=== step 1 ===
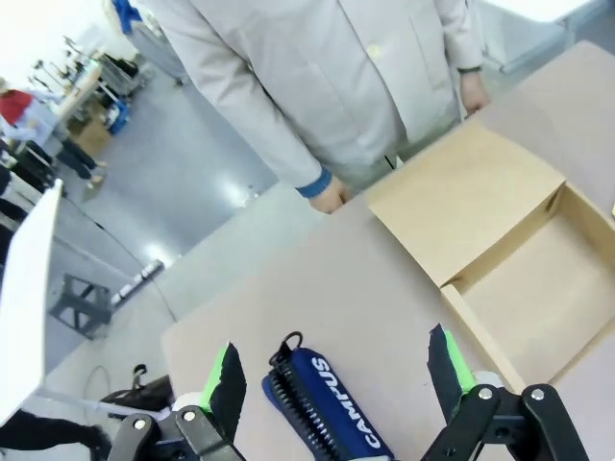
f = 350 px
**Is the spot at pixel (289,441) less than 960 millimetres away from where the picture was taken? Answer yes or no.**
Yes.

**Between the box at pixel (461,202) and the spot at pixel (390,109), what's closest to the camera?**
The box at pixel (461,202).

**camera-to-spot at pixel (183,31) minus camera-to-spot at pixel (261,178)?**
About -1614 millimetres.

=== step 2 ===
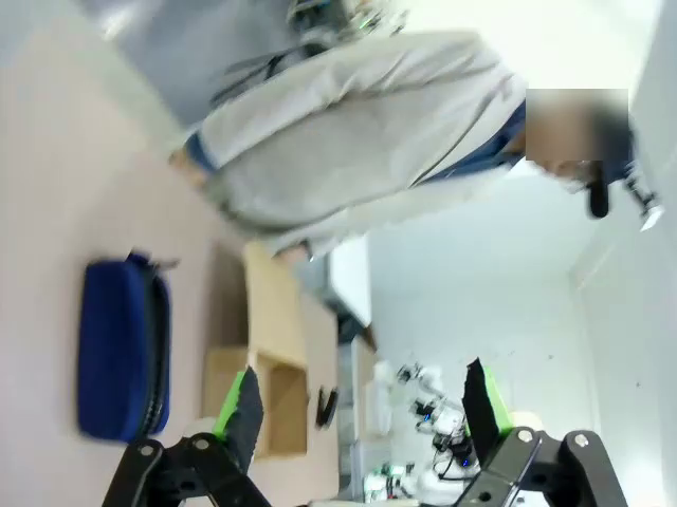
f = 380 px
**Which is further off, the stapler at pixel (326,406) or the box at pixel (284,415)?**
The stapler.

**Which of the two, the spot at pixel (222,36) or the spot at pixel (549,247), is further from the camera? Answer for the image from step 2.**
The spot at pixel (549,247).

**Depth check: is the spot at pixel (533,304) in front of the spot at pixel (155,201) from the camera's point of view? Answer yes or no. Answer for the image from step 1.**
Yes.

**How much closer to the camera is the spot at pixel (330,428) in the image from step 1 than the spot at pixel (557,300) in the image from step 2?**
2716 millimetres.

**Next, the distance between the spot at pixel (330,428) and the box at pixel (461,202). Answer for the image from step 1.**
About 340 millimetres.

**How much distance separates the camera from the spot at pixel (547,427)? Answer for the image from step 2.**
About 2739 millimetres.

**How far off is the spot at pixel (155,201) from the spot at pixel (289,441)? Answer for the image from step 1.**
About 2292 millimetres.

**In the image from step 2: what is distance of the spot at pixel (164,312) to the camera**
About 395 millimetres.

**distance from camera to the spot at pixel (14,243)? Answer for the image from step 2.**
About 296 millimetres.

